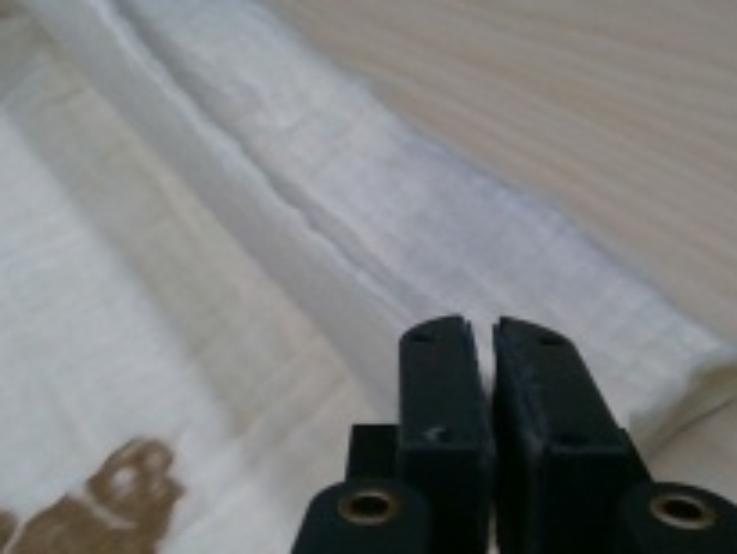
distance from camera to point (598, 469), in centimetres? 7.3cm.
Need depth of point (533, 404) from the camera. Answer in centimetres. 8.2cm.
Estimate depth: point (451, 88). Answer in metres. 0.254m.
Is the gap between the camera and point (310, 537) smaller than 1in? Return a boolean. False
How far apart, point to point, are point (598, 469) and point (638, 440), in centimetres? 9.4cm.
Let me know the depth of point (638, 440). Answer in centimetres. 15.9cm.
